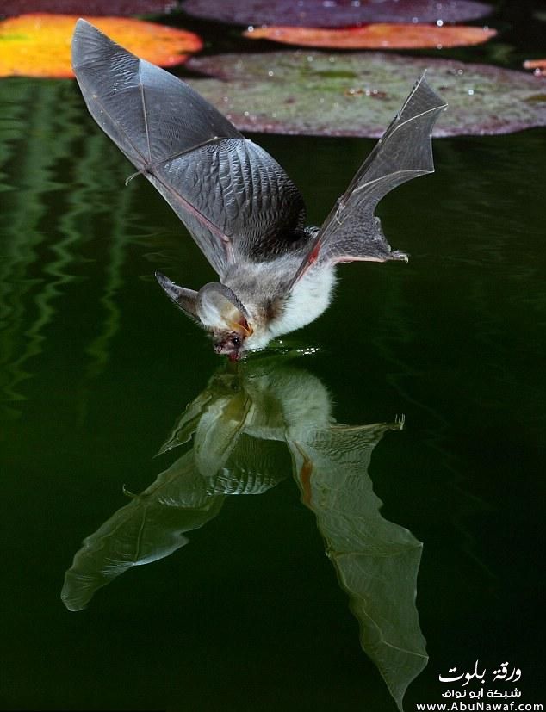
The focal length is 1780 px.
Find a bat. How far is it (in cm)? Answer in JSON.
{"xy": [245, 195], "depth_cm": 63.4}
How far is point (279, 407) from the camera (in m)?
0.577
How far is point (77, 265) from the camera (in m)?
0.676
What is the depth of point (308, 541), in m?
0.499
